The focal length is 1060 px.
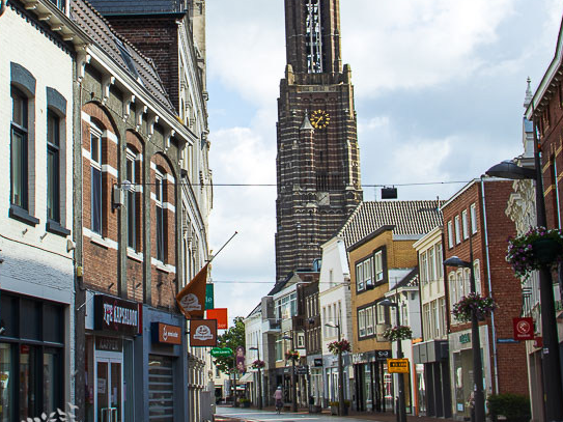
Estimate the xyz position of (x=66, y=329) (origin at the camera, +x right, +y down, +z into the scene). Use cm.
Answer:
(-330, 182, 1648)

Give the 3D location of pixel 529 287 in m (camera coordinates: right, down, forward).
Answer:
(8.91, 2.76, 37.73)

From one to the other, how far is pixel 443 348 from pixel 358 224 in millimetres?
29182

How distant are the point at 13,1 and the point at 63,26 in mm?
1628

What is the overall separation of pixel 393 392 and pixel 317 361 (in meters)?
18.6

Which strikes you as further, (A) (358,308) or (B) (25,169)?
(A) (358,308)

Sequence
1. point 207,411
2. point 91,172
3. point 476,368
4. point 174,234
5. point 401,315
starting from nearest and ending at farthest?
point 91,172
point 174,234
point 476,368
point 207,411
point 401,315

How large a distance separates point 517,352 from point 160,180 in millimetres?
24155

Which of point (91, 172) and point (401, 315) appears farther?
point (401, 315)

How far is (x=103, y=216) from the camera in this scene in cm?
1874

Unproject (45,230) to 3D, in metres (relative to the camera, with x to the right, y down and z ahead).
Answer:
(-3.44, 0.29, 15.60)

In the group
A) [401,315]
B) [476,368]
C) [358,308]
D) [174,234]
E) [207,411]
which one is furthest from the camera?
[358,308]

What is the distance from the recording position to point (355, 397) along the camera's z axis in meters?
69.2

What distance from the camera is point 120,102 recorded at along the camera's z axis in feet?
64.7

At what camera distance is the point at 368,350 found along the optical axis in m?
64.9

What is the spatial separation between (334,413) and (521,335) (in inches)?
1420

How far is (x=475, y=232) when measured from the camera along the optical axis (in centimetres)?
4340

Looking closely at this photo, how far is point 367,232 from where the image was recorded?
253 feet

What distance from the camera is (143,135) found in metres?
21.1

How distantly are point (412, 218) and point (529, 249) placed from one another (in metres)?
63.0

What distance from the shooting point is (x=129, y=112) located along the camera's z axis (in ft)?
66.0

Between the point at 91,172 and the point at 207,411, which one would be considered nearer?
the point at 91,172

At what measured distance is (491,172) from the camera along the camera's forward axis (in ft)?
52.5
